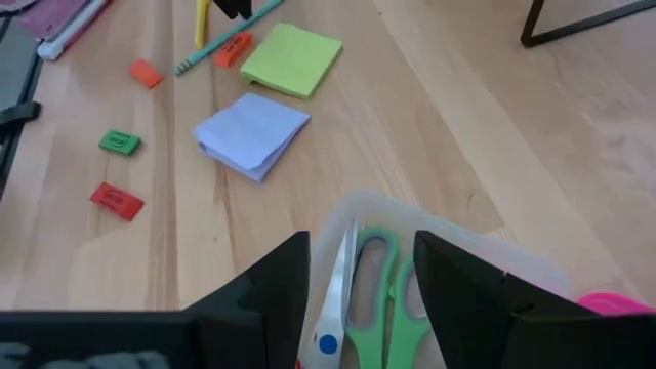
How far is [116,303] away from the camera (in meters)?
0.24

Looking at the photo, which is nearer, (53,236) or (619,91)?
(619,91)

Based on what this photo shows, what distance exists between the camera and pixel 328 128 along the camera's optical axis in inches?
11.30

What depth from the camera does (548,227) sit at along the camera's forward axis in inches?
8.40

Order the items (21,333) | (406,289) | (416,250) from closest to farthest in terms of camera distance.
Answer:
(21,333) → (416,250) → (406,289)

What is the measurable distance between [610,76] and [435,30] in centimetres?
14.9

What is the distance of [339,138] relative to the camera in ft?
0.92

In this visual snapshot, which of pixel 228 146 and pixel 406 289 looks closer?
pixel 406 289

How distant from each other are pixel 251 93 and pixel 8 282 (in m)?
0.26

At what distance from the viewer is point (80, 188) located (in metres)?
0.31

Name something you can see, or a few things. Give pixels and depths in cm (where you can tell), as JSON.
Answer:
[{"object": "blue pivot", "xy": [328, 343], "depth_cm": 19.2}, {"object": "clear container", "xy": [462, 236]}]

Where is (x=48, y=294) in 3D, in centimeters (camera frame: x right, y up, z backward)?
(-22.2, -8.6, -26.0)

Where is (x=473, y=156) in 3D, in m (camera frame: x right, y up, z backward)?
(0.108, 0.022, -0.248)

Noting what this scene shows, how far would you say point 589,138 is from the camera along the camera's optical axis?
0.778 feet

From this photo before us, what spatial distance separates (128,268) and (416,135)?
0.25 meters

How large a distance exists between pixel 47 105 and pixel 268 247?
0.34m

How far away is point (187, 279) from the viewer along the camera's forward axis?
0.799 feet

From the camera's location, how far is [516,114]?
0.26 m
